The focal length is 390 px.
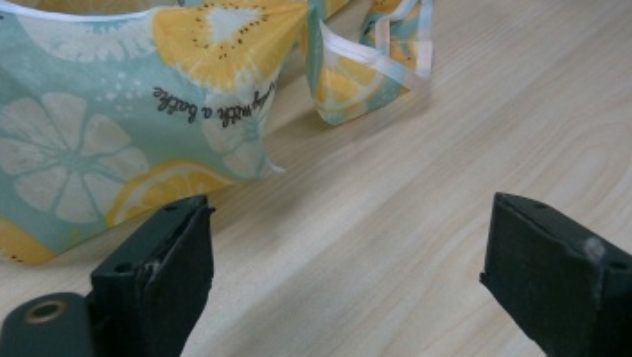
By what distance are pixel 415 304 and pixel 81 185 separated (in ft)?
0.392

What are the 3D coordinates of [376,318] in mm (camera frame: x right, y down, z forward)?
(21, 49, 136)

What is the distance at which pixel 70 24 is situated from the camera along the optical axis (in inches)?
4.39

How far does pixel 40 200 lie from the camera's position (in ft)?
0.405

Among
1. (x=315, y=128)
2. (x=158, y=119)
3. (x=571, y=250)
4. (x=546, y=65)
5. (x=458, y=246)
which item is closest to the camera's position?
(x=571, y=250)

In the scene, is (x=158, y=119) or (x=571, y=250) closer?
(x=571, y=250)

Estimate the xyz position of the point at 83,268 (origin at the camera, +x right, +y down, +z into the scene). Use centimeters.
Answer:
(-8.2, 3.2, 13.7)

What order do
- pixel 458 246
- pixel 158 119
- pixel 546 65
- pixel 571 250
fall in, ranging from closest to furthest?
pixel 571 250 < pixel 158 119 < pixel 458 246 < pixel 546 65

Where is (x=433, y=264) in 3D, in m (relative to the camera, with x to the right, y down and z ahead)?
(0.045, 0.033, 0.148)

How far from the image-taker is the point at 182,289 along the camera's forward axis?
0.079m

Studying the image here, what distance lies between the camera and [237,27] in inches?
4.59

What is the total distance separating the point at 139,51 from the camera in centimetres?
11.3

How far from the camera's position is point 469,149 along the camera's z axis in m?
0.179

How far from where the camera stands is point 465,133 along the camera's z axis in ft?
0.606

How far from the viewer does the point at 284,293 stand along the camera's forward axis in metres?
0.138

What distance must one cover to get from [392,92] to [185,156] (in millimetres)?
99

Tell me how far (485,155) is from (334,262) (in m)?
0.089

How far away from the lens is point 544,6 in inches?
9.69

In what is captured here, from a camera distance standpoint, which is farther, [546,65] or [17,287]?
[546,65]

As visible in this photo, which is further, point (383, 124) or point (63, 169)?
point (383, 124)

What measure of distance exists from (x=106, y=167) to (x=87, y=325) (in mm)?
73

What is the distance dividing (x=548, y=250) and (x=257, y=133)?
0.275 feet

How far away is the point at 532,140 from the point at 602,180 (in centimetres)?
3.5
